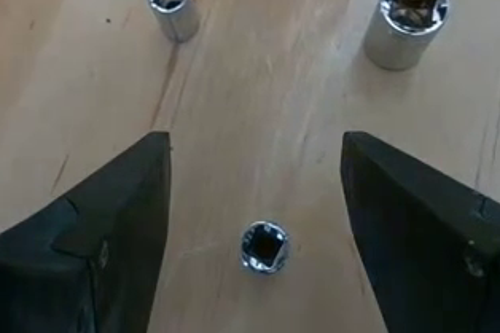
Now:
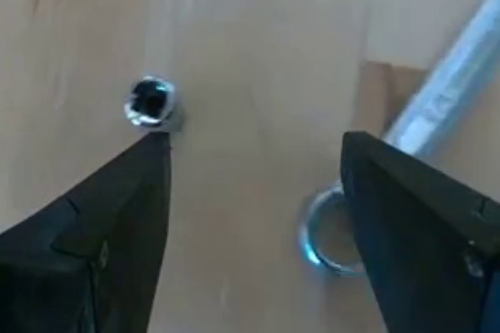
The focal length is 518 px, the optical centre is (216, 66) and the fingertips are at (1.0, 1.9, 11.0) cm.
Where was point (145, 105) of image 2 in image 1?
[255, 248]
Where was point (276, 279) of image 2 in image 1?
out of view
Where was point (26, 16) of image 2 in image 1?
[144, 124]
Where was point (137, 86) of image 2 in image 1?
[251, 229]
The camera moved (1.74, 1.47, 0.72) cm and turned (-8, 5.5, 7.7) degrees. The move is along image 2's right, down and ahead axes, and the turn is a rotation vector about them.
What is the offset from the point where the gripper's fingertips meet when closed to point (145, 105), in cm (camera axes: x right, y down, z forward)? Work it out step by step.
Same point in image 1: (255, 248)
Lens distortion: small
With the camera's turn undone = (255, 248) rotated by (8, -5.5, -7.7) degrees = (223, 166)
Shift in x = 223 - 145 = 78 px
Pixels from centre = 223 - 216 = 7 px
Depth = (focal length × move right - pixels from centre × move ahead) / shift = (518 × 1.74 - 7 × 0.72) / 78 = (901.32 - 5.04) / 78 = 896.28 / 78 = 11.5 cm
Right of the camera = (x - centre x) × depth / focal length = (145 - 216) × 11.5 / 518 = -1.6 cm
Down from the camera = (y - centre y) × depth / focal length = (105 - 66) × 11.5 / 518 = 0.9 cm
From the fingertips = (right, down, depth) - fingertips = (-1.6, 0.9, 11.5) - (1.0, 1.9, 11.0) = (-2.6, -1.0, 0.5) cm
Between the fingers? maybe
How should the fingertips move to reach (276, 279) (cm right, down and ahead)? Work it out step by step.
Same point in image 1: out of view, so can't triangulate
Estimated depth ≈ 12.2 cm
Right of the camera = (x - centre x) × depth / focal length = (276 - 216) × 12.2 / 518 = 1.4 cm
Down from the camera = (y - centre y) × depth / focal length = (279 - 66) × 12.2 / 518 = 5.0 cm
From the fingertips = (right, down, depth) - fingertips = (1.4, 5.0, 12.2) - (1.0, 1.9, 11.0) = (0.4, 3.1, 1.2) cm
Between the fingers? no
